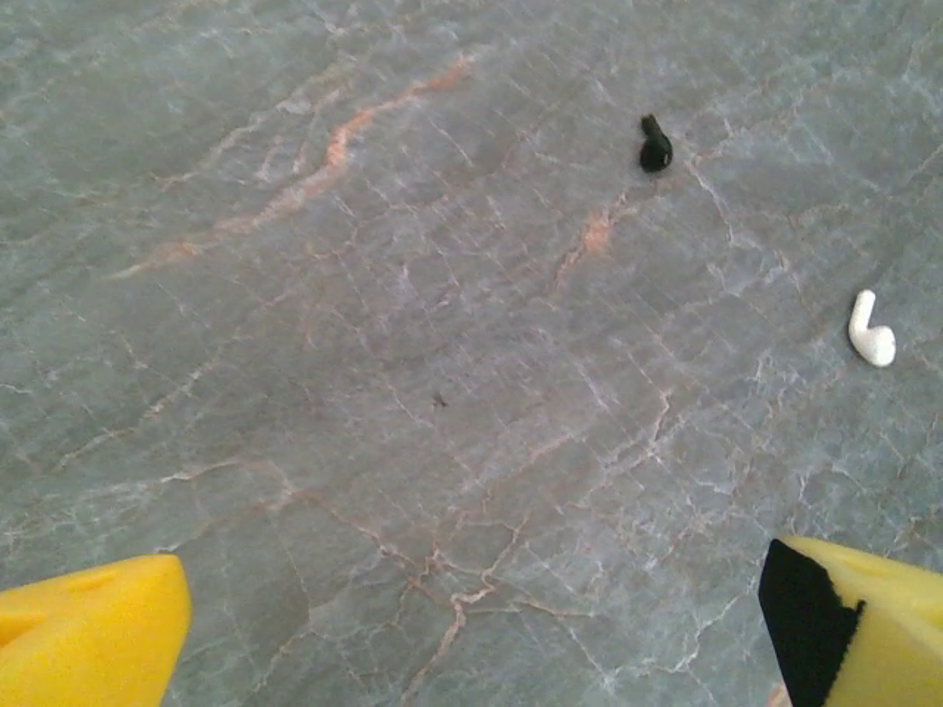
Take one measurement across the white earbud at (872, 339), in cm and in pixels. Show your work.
Real span ~ 3.0 cm
Edges: (854, 300), (885, 365)
Apparent span = sqrt((885 - 854)**2 + (365 - 300)**2) = 72 px
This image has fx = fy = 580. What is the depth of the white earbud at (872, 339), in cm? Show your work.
Depth = focal length * real span / apparent span = 580 * 3.0 / 72 = 24.2 cm
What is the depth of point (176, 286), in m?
0.21
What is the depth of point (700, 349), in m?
0.23
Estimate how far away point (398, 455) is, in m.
0.20
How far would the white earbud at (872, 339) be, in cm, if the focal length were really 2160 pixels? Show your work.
Depth = focal length * real span / apparent span = 2160 * 3.0 / 72 = 90.0 cm
